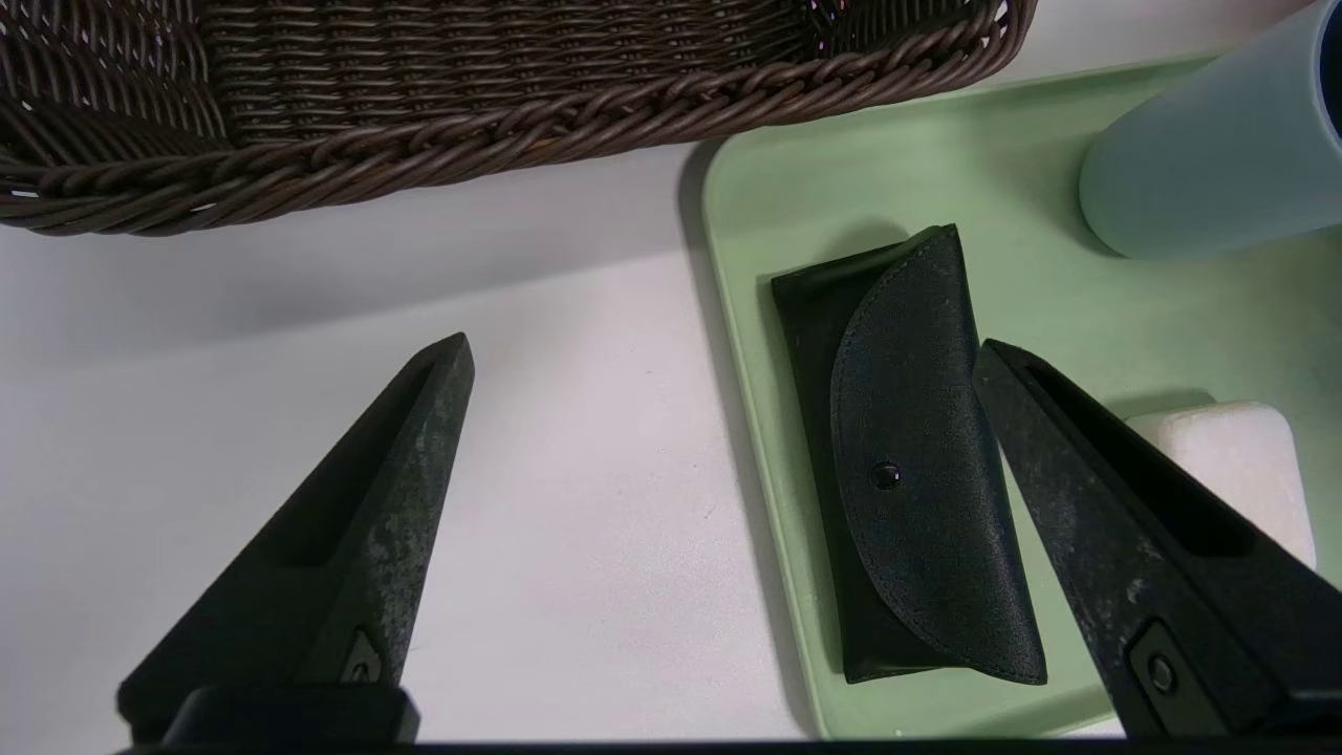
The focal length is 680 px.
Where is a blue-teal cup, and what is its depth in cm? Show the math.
Location: (1205, 158)
Opposite edges: (1202, 68), (1244, 247)
Size in the image = √((1244 − 1202)² + (247 − 68)²) = 184 px
Real size ≈ 6.8 cm
Depth = focal length × real size / size in the image = 680 × 6.8 / 184 = 25.1 cm
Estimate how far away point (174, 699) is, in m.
0.060
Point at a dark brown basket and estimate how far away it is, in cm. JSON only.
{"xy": [420, 126], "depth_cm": 16.9}
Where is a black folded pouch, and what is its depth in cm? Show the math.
Location: (912, 462)
Opposite edges: (860, 254), (944, 667)
Size in the image = √((944 − 860)² + (667 − 254)²) = 421 px
Real size ≈ 15.9 cm
Depth = focal length × real size / size in the image = 680 × 15.9 / 421 = 25.7 cm
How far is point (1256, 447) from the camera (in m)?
0.273
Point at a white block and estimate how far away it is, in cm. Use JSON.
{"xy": [1226, 462], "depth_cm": 27.0}
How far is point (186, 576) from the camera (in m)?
0.245
